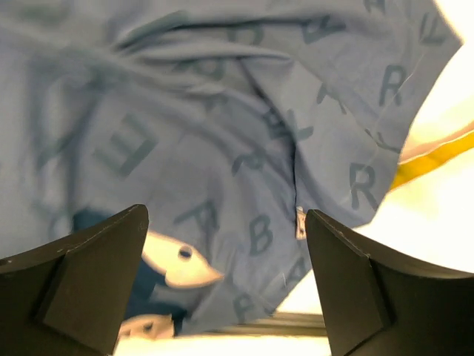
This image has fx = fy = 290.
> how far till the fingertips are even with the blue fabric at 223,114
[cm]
18.2 cm.
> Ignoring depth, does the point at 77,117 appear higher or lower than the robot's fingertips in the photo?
Higher.
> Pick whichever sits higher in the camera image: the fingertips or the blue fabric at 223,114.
The blue fabric at 223,114.
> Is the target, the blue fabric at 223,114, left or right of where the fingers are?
Left.
